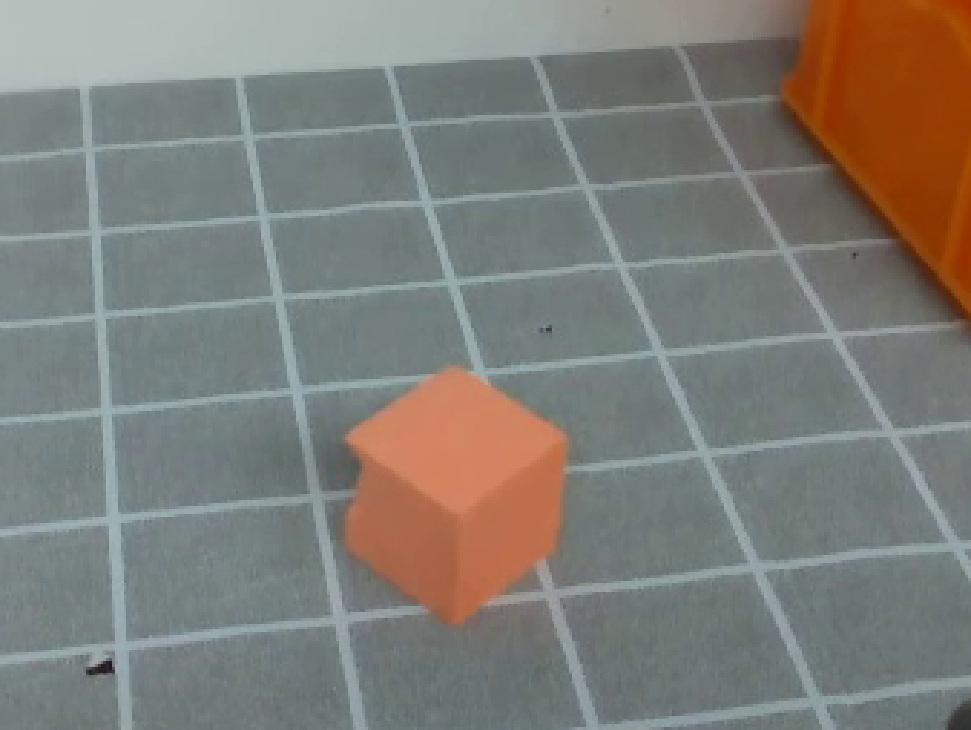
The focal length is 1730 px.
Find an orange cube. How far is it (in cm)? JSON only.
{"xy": [458, 487], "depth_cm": 37.6}
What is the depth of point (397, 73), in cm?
58.1
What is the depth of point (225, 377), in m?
0.46
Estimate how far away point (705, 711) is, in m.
0.38
